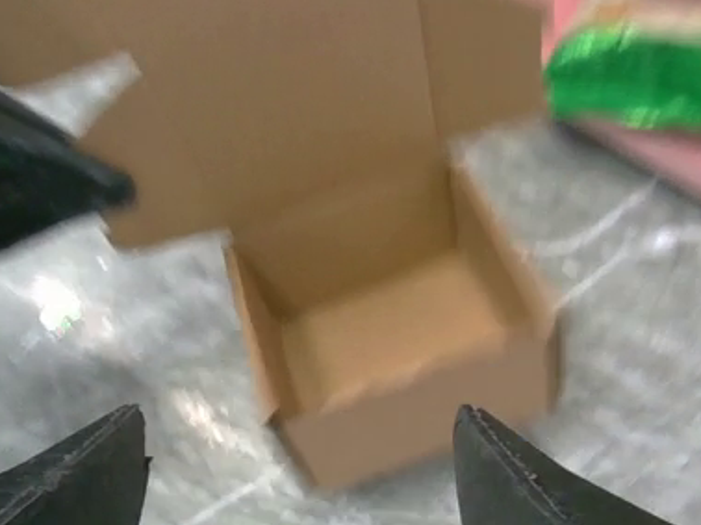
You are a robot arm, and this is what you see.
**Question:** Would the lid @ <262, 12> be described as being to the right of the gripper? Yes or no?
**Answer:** No

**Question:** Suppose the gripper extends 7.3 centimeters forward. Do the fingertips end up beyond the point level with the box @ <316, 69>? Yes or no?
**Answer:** No

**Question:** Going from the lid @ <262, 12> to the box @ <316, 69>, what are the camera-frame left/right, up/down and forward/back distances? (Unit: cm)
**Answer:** right: 1.7, down: 1.1, forward: 2.2

